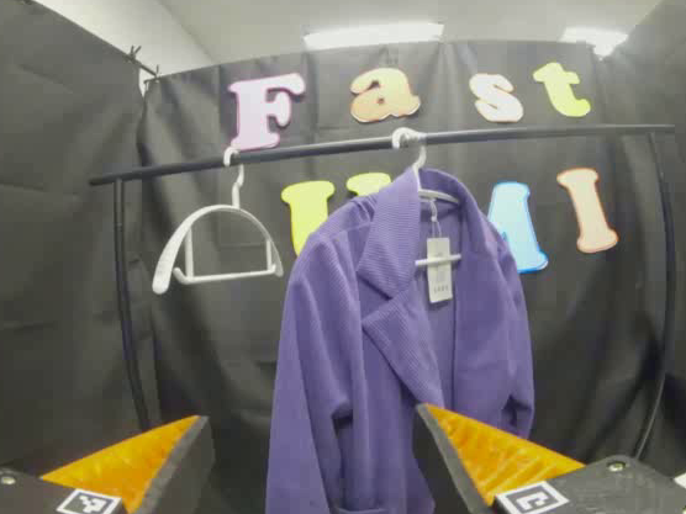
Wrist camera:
Distance of the point at column 107, row 253 relative to the point at column 202, row 227 in mm? Tell me briefly.

Approximately 334 mm.

Is the distance from the camera to the point at column 547, row 420 greater than the distance to the black clothes rail at column 374, row 142?

Yes

Figure out whether the purple jacket at column 391, row 371 or the point at column 522, row 159 is nearer the camera. Answer in a sentence.

I'd say the purple jacket at column 391, row 371.

Is the point at column 623, row 345 set back farther from the camera than the point at column 202, row 227?

No

